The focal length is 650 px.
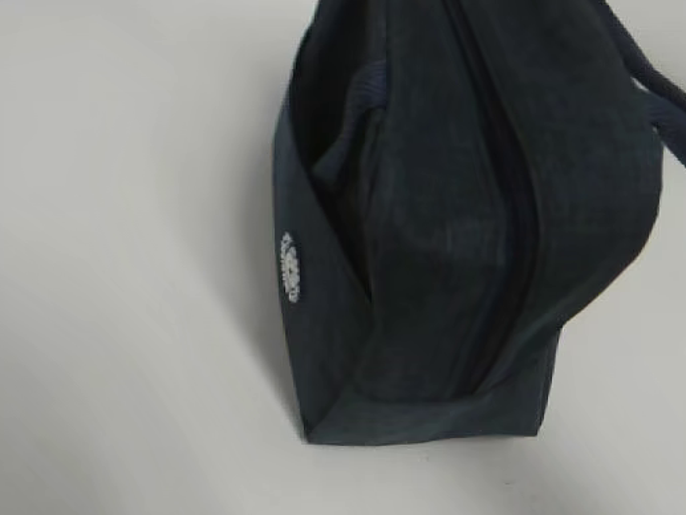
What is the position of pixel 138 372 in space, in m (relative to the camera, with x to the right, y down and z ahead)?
(-0.112, 0.062, 0.361)

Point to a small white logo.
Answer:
[291, 266]

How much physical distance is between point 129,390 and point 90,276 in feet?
0.240

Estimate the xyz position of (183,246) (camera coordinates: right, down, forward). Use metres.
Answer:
(-0.095, -0.007, 0.389)

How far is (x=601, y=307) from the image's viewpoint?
398 mm

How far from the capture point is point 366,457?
34.6 centimetres

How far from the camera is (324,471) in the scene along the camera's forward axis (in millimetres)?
344

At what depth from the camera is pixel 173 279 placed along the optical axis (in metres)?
0.382

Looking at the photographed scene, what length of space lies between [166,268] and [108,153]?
8.8 cm

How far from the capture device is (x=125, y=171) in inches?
15.94

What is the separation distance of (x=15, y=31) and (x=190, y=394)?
11.45 inches

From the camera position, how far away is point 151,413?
353mm

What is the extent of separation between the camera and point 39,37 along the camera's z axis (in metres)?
0.453

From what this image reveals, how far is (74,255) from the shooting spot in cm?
38.7

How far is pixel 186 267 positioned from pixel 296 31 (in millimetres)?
204
